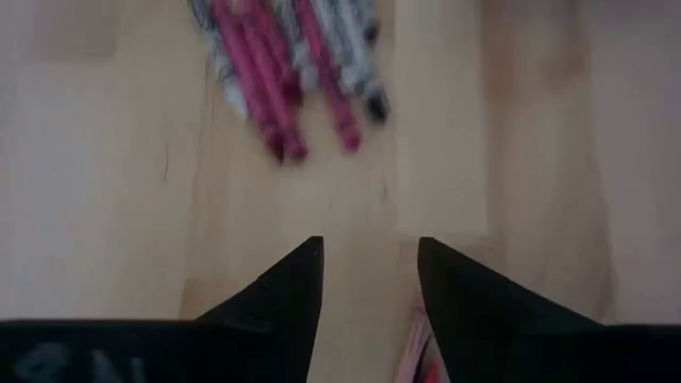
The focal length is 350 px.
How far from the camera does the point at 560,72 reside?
0.164 m

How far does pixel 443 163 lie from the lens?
0.156 m

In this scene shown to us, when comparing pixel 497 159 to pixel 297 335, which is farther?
pixel 497 159

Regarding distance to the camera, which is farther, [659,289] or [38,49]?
[38,49]

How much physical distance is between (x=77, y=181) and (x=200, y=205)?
60 millimetres

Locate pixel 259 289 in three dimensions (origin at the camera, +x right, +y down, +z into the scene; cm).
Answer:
(-1.7, 1.9, 6.9)

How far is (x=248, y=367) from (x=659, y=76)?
0.712 ft

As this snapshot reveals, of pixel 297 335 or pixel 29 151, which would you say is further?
pixel 29 151

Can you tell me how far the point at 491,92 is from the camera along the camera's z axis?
0.163 m

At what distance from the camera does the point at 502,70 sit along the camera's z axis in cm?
16.5

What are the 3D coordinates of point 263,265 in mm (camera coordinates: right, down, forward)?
(-34, 31, 149)

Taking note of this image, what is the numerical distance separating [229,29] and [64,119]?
0.090 meters

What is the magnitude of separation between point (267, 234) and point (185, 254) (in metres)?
0.037

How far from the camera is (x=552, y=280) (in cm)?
14.6

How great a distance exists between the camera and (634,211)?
0.496 ft

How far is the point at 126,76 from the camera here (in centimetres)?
16.7

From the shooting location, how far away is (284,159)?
0.157 meters
